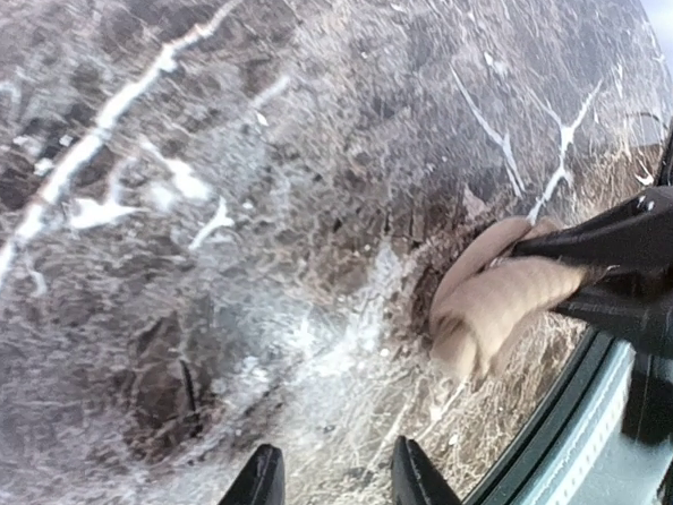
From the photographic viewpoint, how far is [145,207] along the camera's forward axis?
10.4 cm

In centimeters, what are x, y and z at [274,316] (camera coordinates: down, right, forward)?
(2.0, -2.0, 12.2)

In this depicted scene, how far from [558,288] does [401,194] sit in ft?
0.23

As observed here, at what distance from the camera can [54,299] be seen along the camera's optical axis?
0.09 meters

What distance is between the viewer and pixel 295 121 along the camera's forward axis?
125 mm

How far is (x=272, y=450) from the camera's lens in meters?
0.08

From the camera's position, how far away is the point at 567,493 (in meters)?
0.22

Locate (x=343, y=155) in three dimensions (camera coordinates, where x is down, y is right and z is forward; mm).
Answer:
(-34, 3, 133)

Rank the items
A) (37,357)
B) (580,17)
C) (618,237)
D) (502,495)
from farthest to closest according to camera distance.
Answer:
1. (580,17)
2. (502,495)
3. (618,237)
4. (37,357)

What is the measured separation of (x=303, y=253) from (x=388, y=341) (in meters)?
0.05

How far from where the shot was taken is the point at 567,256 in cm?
13.4

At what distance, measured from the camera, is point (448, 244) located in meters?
0.15

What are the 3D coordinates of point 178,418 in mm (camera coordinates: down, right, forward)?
(52, -49, 107)

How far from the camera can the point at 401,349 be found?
0.14m

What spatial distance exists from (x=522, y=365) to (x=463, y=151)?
0.372 feet

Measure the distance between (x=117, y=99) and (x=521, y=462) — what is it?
259 mm

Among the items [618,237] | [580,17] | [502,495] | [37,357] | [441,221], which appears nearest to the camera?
[37,357]

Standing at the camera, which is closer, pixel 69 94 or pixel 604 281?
pixel 69 94

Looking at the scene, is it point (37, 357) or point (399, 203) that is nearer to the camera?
point (37, 357)

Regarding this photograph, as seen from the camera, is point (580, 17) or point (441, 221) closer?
point (441, 221)

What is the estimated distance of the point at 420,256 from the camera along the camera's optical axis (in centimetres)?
14.9

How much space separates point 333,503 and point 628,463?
0.36 m

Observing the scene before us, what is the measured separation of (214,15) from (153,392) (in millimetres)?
124
